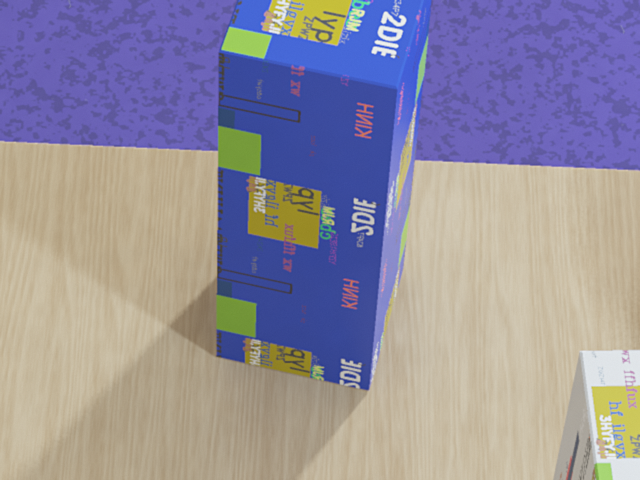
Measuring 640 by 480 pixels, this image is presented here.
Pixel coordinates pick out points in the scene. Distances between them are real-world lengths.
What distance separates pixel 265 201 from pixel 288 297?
0.203 feet

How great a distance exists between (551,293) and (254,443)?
0.155 meters

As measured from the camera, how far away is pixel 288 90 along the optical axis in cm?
94.9

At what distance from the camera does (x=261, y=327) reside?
107.4 centimetres

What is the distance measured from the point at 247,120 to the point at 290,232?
6.7cm

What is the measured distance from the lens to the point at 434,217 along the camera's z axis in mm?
1151

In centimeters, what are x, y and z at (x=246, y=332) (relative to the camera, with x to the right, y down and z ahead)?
(-3.1, 3.9, 107.9)

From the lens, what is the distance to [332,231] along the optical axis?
3.313ft

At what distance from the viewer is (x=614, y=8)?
2.207m

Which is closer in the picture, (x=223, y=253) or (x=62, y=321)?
(x=223, y=253)

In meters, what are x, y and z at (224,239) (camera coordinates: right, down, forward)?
(-0.039, 0.000, 1.031)

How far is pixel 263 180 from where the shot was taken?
3.264 feet

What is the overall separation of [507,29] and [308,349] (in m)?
1.145

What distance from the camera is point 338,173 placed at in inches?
38.59

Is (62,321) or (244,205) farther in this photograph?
(62,321)

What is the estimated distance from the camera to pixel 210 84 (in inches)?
84.14

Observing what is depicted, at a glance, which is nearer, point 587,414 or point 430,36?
point 587,414
